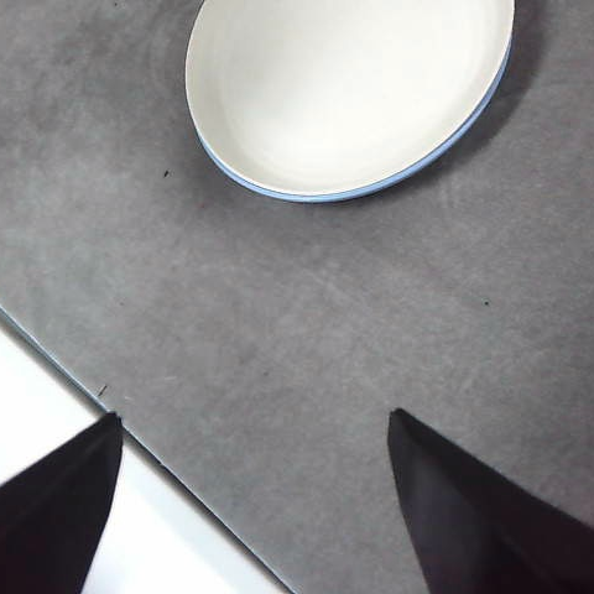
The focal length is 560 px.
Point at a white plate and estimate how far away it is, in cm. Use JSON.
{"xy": [322, 99], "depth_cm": 36.4}
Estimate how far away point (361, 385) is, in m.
0.307
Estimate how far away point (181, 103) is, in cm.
41.5
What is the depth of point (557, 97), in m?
0.314
